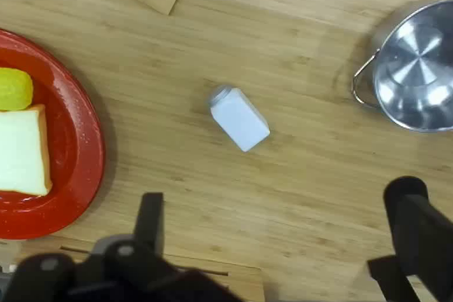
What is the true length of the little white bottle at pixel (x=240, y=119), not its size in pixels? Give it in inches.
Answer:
2.8 in.
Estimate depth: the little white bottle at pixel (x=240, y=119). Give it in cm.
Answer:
44.7 cm.
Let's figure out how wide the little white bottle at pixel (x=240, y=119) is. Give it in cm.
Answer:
4.1 cm.
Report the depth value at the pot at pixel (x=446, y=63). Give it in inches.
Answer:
17.1 in.
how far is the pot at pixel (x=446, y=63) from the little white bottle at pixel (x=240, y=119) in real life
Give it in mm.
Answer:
215 mm.
